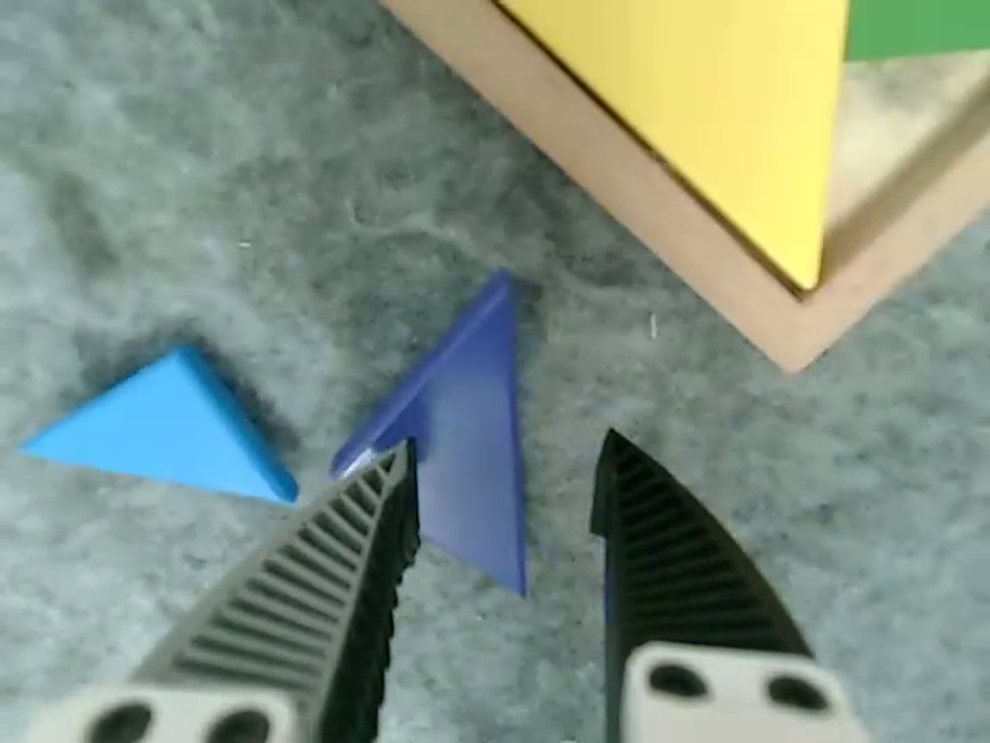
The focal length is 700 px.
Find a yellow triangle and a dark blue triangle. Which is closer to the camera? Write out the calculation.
Yellow triangle: pixel (712, 109), depth ≈ 10.1 cm
Dark blue triangle: pixel (461, 441), depth ≈ 13.0 cm
Depths: 10.1 < 13.0
Closer to the camera: yellow triangle
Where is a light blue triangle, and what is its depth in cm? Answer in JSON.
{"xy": [163, 438], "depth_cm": 12.6}
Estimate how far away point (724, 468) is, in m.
0.136
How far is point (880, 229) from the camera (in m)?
0.112
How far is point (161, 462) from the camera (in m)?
0.128
